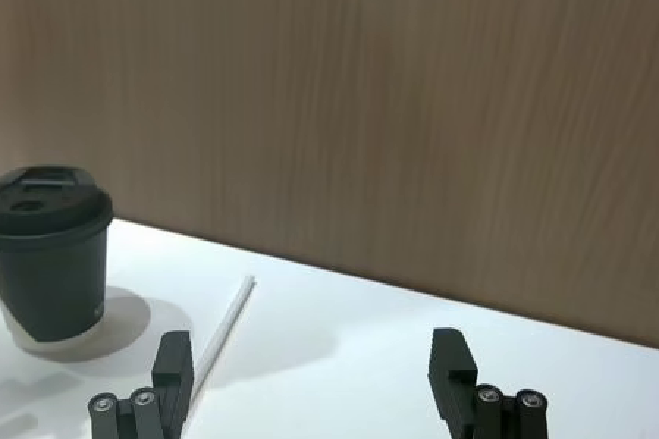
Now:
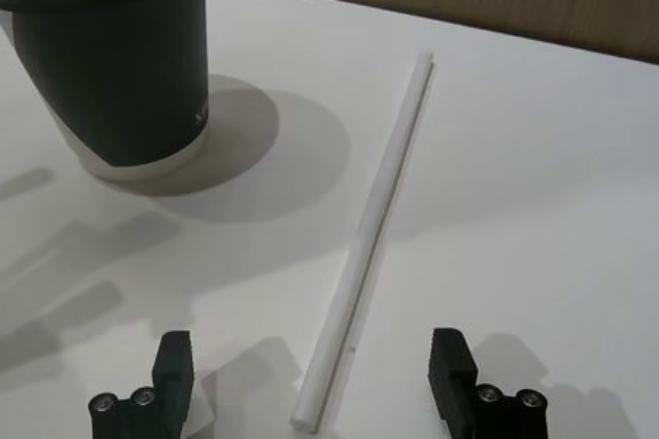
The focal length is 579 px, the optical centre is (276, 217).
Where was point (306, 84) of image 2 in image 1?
[171, 293]
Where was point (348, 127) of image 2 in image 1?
[195, 320]
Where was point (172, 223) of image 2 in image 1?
[74, 379]
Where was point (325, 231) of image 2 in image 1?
hidden
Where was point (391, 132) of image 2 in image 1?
[221, 324]
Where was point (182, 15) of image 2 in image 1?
[92, 253]
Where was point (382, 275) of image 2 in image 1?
[203, 407]
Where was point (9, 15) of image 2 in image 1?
out of view
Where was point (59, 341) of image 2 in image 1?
out of view
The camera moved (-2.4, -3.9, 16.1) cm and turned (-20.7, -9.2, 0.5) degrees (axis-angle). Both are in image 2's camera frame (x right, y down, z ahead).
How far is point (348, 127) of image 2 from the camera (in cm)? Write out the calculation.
Match in image 1: (195, 320)
Lens distortion: small
With the camera's turn undone = (195, 320) rotated by (20.7, 9.2, -0.5) degrees = (289, 108)
Shift in x = 289 - 348 = -59 px
Pixels from centre = 289 - 276 = 13 px
Depth = (focal length * move right - pixels from centre * move ahead) / shift = (579 * (-2.4) - 13 * 16.1) / (-59) = (-1389.6 - 209.3) / (-59) = -1598.9 / (-59) = 27.1 cm
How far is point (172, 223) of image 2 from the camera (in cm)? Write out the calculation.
Match in image 1: (74, 379)
Lens distortion: small
With the camera's turn undone = (74, 379) rotated by (20.7, 9.2, -0.5) degrees = (180, 164)
Shift in y = 164 - 223 = -59 px
Pixels from centre = 164 - 217 = -53 px
Depth = (focal length * move down - pixels from centre * move ahead) / shift = (579 * (-3.9) - (-53) * 16.1) / (-59) = (-2258.1 - (-853.3)) / (-59) = -1404.8 / (-59) = 23.8 cm
